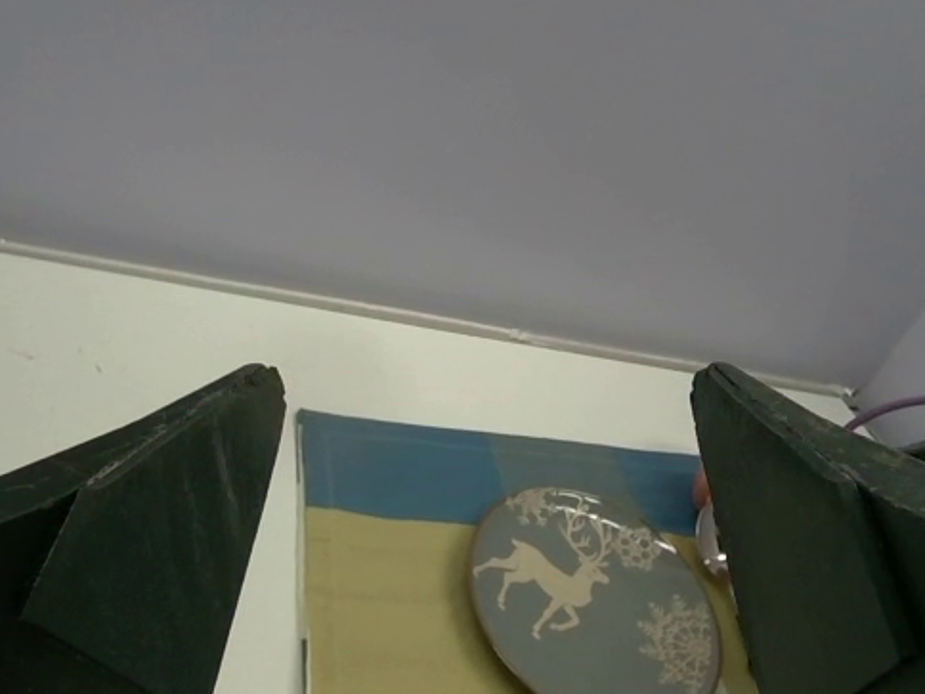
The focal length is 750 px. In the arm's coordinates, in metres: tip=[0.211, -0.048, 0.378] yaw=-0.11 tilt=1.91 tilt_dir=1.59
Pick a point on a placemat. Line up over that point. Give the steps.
Placemat: pixel (404, 666)
Spot straight below the gripper: below the image
Gap right in the image ~ 0.066 m
Gap up in the image ~ 0.180 m
Image right, in the arm's axes = (cos(yaw), sin(yaw)) = (cos(-0.11), sin(-0.11)) = (0.994, -0.110)
Image up, in the arm's axes = (-sin(yaw), cos(yaw)) = (0.110, 0.994)
Move = gap right * image right + gap up * image up = 0.066 * (0.994, -0.110) + 0.180 * (0.110, 0.994) = (0.085, 0.172) m
New position = tip + move = (0.211, -0.048) + (0.085, 0.172) = (0.296, 0.124) m
Distance to move = sqrt(0.085**2 + 0.172**2) = 0.192 m
Lined up before the move (within 0.02 m)? 0.192 >= 0.02, so no
